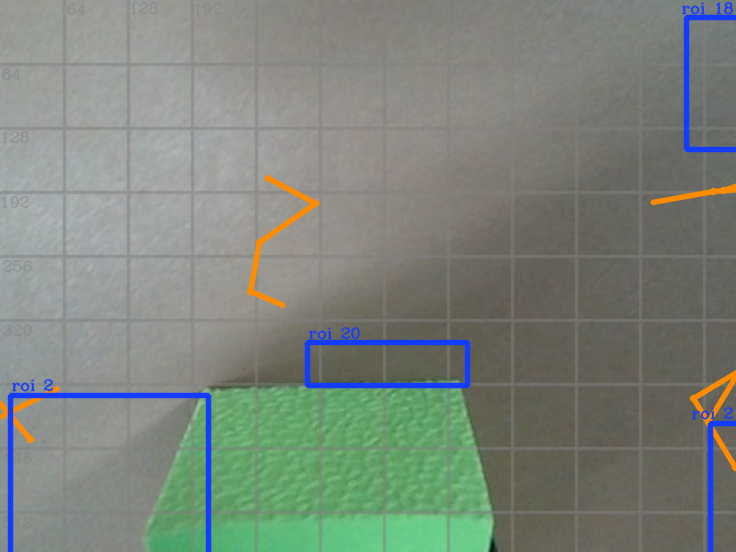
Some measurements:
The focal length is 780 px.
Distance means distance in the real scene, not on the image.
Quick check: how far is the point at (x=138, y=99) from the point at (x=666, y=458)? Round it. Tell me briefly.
About 0.15 meters.
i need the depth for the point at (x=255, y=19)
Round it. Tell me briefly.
About 0.17 meters from the camera.
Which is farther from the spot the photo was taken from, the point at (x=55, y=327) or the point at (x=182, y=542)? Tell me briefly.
Probably the point at (x=55, y=327).
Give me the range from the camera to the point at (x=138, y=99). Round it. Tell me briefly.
0.17 meters or so.
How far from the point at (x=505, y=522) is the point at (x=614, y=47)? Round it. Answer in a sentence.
I get 0.12 meters.
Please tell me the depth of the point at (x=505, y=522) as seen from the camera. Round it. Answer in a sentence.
It's about 0.19 meters away.
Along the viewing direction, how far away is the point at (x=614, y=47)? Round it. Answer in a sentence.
I'd say 0.17 meters.
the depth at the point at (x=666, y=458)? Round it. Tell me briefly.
0.19 meters or so.
